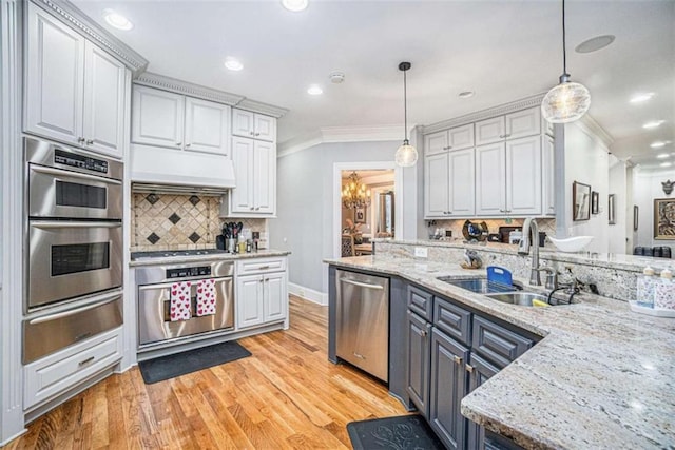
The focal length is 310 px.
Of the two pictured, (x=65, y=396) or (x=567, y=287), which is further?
(x=65, y=396)

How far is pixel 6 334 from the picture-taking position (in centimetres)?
182

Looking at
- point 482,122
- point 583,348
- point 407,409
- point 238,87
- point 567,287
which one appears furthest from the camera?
point 482,122

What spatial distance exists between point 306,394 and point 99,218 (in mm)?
2093

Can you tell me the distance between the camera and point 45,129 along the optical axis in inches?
79.6

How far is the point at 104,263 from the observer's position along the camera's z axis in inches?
96.6

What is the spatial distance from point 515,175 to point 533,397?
384cm

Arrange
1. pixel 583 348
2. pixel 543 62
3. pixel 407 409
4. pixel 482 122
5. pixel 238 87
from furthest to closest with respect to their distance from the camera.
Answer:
pixel 482 122 > pixel 238 87 > pixel 543 62 > pixel 407 409 > pixel 583 348

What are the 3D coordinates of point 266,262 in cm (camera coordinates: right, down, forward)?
(-82, 44, 355)

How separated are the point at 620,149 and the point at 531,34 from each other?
5.20m

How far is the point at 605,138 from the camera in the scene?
507 centimetres

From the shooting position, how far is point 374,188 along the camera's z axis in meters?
8.92

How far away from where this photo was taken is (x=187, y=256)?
10.3 feet

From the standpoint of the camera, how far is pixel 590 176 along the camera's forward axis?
4480 millimetres

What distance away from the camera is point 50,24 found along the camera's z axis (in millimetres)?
2039

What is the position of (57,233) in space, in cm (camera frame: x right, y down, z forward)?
(-188, 6, 208)

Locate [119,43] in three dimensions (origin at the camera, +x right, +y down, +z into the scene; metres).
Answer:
(-1.74, -1.45, 2.47)

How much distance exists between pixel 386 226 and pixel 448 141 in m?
4.24

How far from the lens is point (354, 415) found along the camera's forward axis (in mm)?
2084

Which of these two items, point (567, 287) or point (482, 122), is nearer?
point (567, 287)

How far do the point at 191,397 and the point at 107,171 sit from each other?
1875mm

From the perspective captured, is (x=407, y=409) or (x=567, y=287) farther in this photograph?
(x=407, y=409)

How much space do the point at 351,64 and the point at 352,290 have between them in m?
2.05
